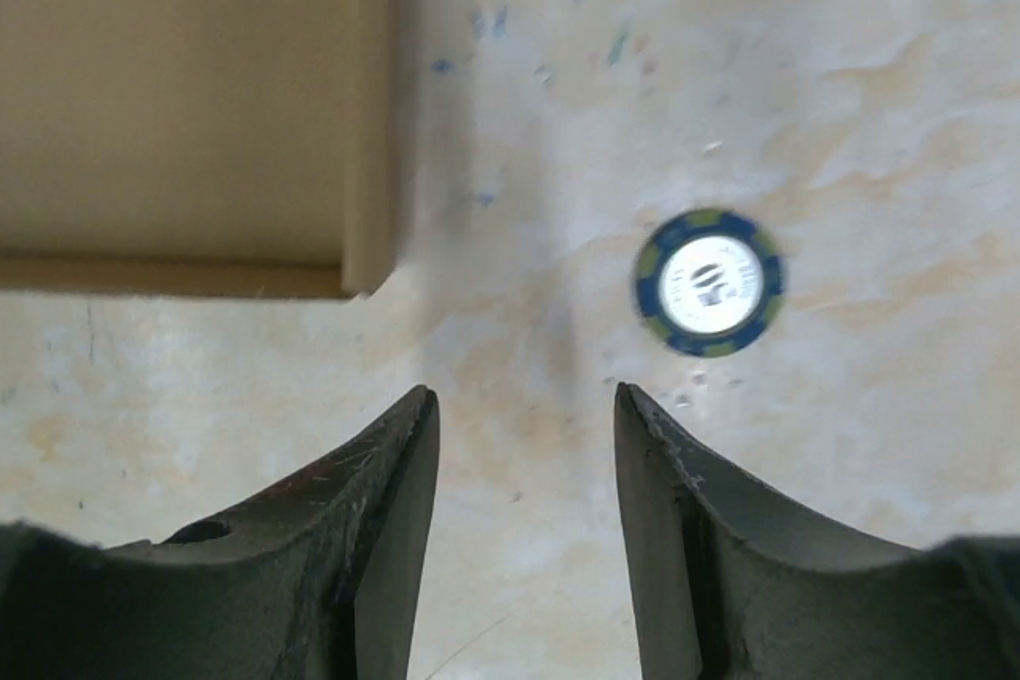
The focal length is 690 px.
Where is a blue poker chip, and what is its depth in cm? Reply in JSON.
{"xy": [710, 279], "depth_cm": 18.4}
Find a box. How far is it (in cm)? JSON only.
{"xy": [132, 65], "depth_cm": 16.7}
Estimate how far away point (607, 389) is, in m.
0.190
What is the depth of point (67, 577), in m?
0.036
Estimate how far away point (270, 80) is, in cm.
16.9
